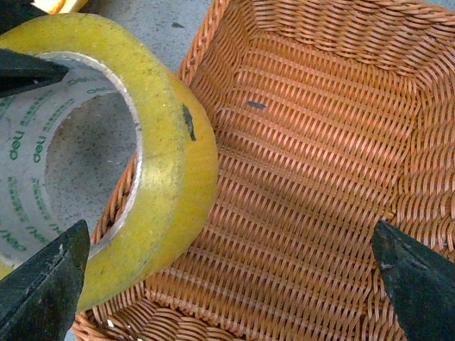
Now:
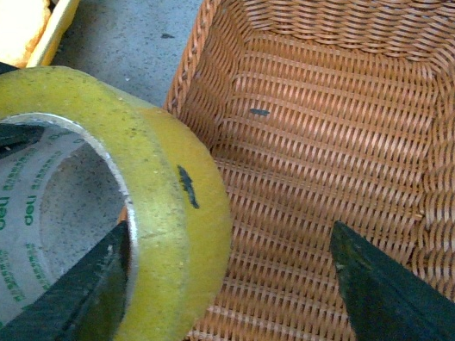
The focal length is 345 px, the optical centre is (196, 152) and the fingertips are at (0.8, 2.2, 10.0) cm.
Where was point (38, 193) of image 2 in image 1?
[48, 135]
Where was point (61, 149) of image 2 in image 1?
[74, 97]
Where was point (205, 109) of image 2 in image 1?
[207, 96]
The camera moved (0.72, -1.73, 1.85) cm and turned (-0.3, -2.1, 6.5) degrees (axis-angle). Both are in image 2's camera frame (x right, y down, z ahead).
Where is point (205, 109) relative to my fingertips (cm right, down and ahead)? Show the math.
Same point in image 1: (207, 96)
Lens distortion: small
With the camera's turn undone = (207, 96) rotated by (0.3, 2.1, -6.5) degrees = (213, 92)
Disparity in y = 92 - 109 = -17 px
Pixels from centre = 92 - 152 = -60 px
Depth = (focal length * move down - pixels from centre * move ahead) / disparity = (345 * (-1.73) - (-60) * 1.85) / (-17) = (-596.85 - (-111)) / (-17) = -485.85 / (-17) = 28.6 cm
Right of the camera = (x - centre x) * depth / focal length = (205 - 196) * 28.6 / 345 = 0.7 cm
Down from the camera = (y - centre y) * depth / focal length = (109 - 152) * 28.6 / 345 = -3.6 cm
Offset = (right, down, depth) - fingertips = (0.7, -3.6, 28.6) - (0.8, 2.2, 10.0) = (-0.1, -5.8, 18.6) cm
Between the fingers? no
